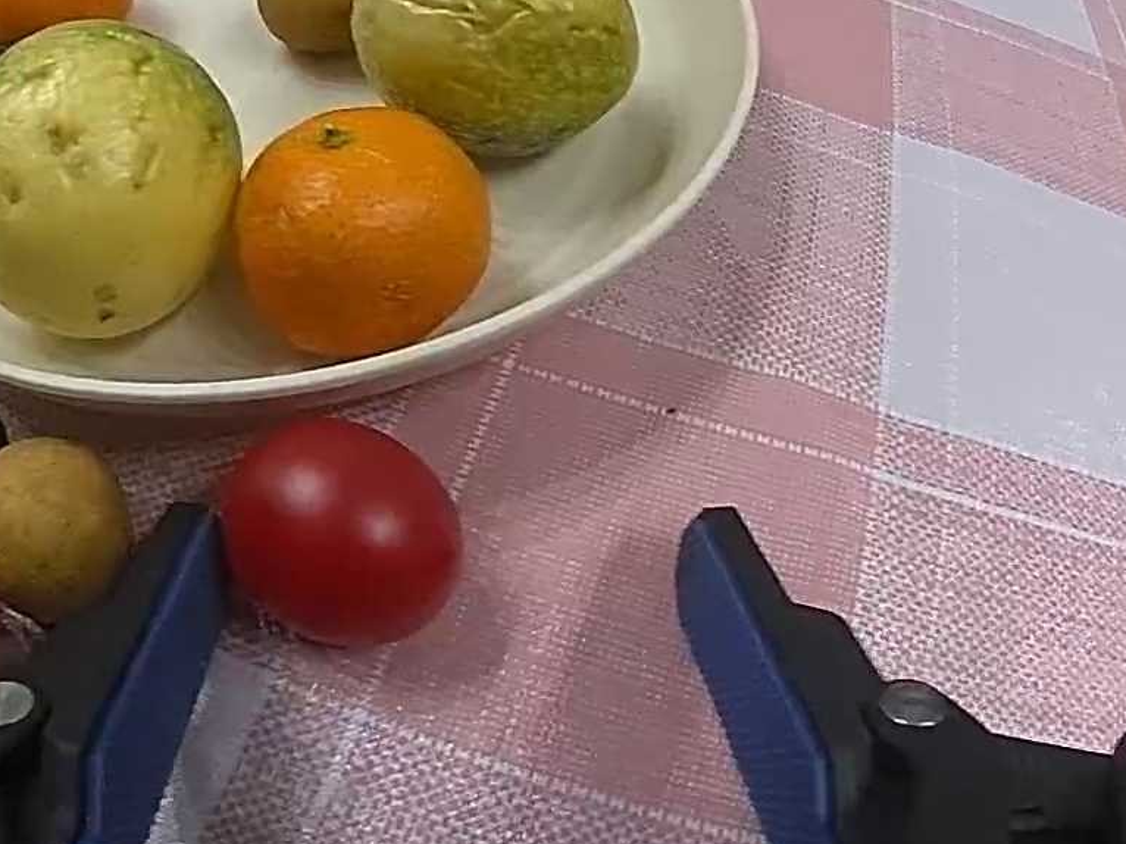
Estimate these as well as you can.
Of two statements, 'the red tomato at (340, 528) is left of the centre' and 'the red tomato at (340, 528) is right of the centre', which is false, the first or the second?
The second
Which vertical edge of the frame is not the closest one to the red tomato at (340, 528), right or left?
Right
